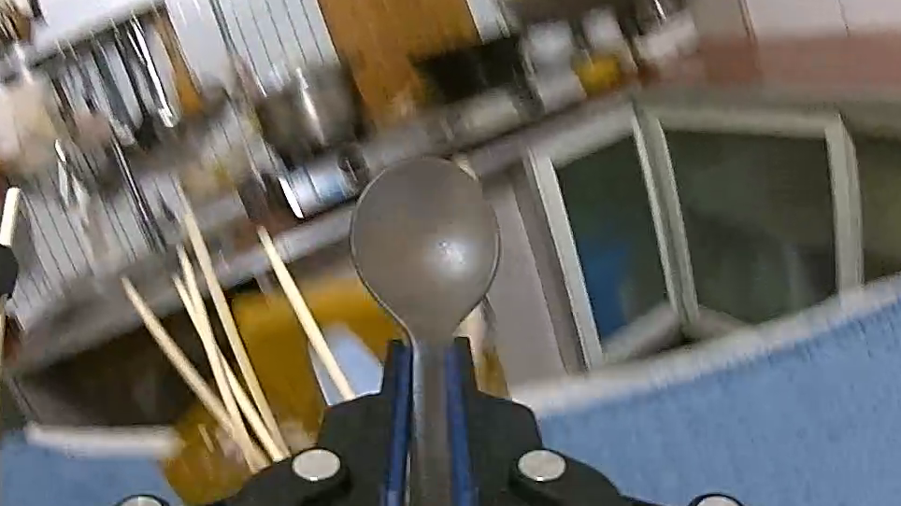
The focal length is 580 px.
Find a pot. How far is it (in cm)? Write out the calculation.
Position in the image: (310, 115)
Edges: (263, 132), (357, 93)
Span in pixels = √((357 - 263)² + (132 - 93)²) = 102 px
Actual span ≈ 22.5 cm
Distance from the camera = focal length · actual span / span in pixels = 580 · 22.5 / 102 = 127.9 cm
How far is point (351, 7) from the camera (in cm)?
156.9
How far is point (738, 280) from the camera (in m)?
1.195
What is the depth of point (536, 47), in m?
1.573
